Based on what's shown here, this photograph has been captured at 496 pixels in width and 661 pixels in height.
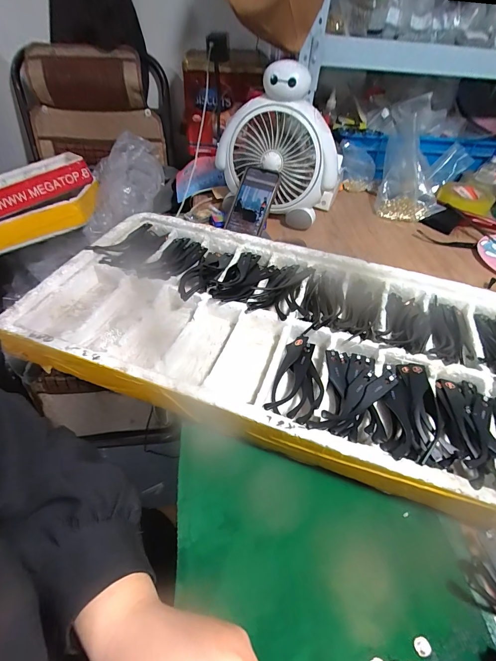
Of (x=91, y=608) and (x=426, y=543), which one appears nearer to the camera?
(x=91, y=608)

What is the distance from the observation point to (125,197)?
888mm

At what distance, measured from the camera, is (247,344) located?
0.466 m

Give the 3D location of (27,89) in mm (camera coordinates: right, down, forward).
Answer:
(-617, -675, 916)

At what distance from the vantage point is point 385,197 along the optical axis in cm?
87.2

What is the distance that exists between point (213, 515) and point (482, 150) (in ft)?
3.896

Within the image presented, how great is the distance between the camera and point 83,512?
0.822 feet

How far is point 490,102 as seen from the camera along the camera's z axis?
120.1 centimetres

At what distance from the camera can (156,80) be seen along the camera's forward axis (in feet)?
3.440

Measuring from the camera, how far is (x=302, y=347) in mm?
462

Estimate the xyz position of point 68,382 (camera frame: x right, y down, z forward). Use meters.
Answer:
(-0.534, 0.155, 0.976)

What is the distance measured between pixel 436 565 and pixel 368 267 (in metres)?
0.430

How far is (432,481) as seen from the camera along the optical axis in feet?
1.044

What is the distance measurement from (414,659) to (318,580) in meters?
0.091

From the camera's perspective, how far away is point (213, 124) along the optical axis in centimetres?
101.1

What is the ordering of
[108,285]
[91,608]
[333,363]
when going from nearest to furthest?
[91,608] < [333,363] < [108,285]

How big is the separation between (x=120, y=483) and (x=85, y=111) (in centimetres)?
116.7

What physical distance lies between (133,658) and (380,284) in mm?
551

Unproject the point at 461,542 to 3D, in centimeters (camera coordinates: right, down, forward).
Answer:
(21.7, 21.6, 33.2)

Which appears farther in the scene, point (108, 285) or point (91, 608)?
point (108, 285)

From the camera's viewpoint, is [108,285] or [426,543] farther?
[108,285]

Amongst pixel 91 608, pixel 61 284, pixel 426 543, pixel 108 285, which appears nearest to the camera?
pixel 91 608

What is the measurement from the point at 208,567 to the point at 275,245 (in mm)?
485
